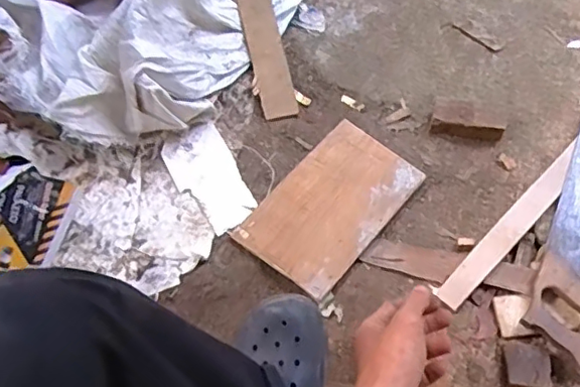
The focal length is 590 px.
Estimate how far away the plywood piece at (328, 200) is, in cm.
92.3
